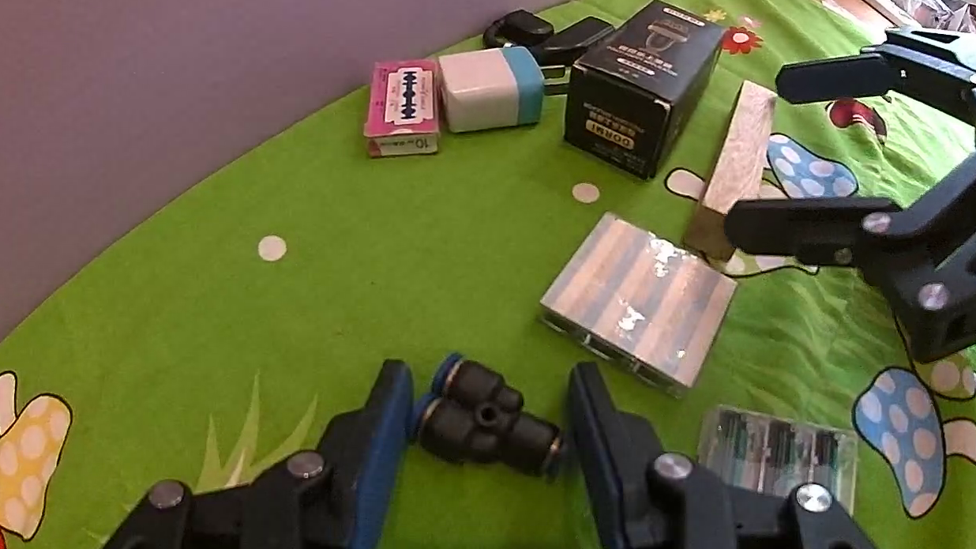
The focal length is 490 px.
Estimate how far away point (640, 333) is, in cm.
13.1
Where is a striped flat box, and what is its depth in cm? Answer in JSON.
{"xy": [639, 297], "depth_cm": 13.7}
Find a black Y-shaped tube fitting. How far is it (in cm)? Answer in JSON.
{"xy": [485, 427], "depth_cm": 11.4}
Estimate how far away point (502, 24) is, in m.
0.234
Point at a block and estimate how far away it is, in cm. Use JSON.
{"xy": [737, 159], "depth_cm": 16.0}
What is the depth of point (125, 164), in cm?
14.3
